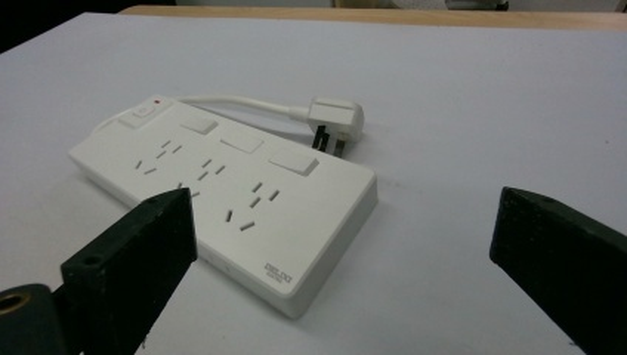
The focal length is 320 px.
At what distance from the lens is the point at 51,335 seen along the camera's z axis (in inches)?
1.85

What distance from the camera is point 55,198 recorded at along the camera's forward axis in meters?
0.239

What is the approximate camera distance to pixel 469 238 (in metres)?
0.172

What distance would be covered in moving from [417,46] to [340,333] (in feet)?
0.934

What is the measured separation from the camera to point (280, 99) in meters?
0.290

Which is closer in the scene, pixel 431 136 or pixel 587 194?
pixel 587 194

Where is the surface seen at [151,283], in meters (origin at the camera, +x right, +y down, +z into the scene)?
(-0.035, 0.023, 0.070)

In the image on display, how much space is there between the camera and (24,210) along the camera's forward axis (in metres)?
0.234

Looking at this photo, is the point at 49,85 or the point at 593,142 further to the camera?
the point at 49,85

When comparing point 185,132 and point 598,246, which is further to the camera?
point 185,132

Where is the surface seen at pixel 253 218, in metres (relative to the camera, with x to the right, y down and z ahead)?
(-0.031, 0.022, 0.170)

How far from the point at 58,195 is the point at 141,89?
0.485ft

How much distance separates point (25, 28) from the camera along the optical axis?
90.9 centimetres

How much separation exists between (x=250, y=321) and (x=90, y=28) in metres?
0.575

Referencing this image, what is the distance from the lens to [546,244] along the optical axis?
7.6cm

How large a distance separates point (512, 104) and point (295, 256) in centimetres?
20.7

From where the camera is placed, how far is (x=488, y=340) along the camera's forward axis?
138 millimetres

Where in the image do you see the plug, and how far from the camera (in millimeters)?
(336, 117), 209 millimeters
